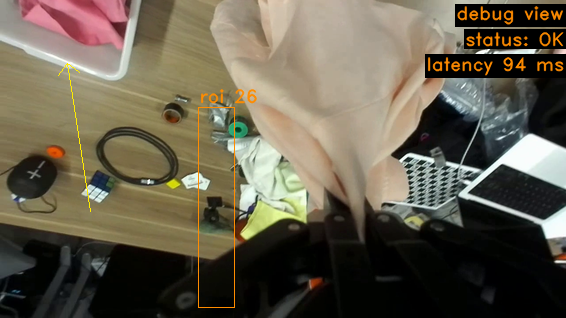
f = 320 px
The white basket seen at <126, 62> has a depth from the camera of sixty-two centimetres.
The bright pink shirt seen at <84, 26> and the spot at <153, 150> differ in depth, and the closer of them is the bright pink shirt seen at <84, 26>.
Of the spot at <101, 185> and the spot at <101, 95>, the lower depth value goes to the spot at <101, 95>.
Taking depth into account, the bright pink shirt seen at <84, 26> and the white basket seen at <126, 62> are twelve centimetres apart.
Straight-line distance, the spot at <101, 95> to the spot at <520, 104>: one hundred centimetres.
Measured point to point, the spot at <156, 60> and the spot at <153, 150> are twenty-eight centimetres apart.
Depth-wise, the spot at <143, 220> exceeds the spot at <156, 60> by thirty-nine centimetres.
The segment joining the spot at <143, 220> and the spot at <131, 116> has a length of forty-four centimetres.
